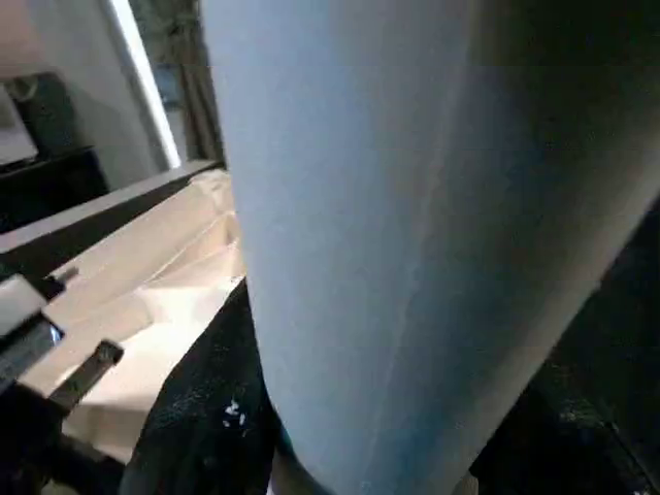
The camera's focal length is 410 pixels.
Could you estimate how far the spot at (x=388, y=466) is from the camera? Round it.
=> The camera sees the spot at (x=388, y=466) at a depth of 7 centimetres.
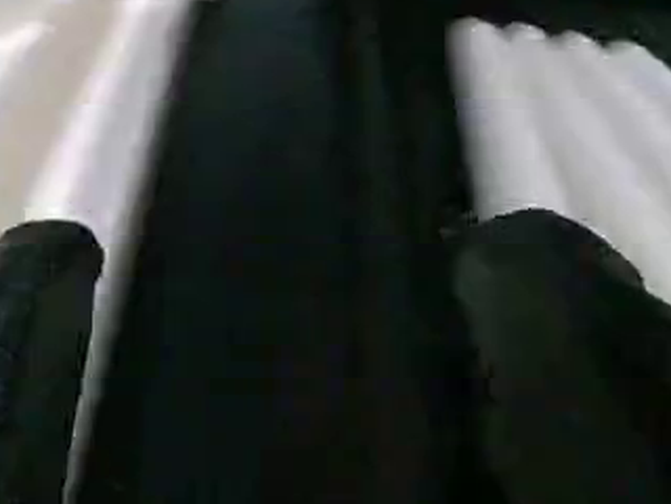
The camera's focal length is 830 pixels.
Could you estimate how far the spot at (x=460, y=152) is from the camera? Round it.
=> The camera sees the spot at (x=460, y=152) at a depth of 32 centimetres.
